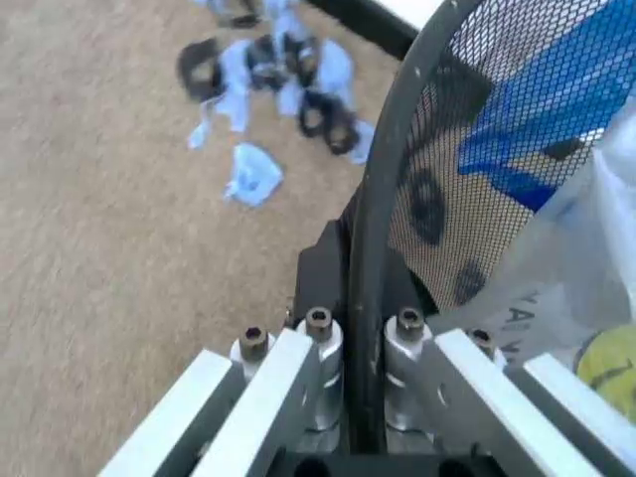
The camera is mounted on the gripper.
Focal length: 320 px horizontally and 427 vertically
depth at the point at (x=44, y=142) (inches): 13.5
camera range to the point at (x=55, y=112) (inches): 13.7
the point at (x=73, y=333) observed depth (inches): 13.4
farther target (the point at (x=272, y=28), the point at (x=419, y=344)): point at (x=272, y=28)
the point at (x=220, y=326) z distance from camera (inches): 15.2
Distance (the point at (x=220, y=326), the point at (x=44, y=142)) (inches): 9.5
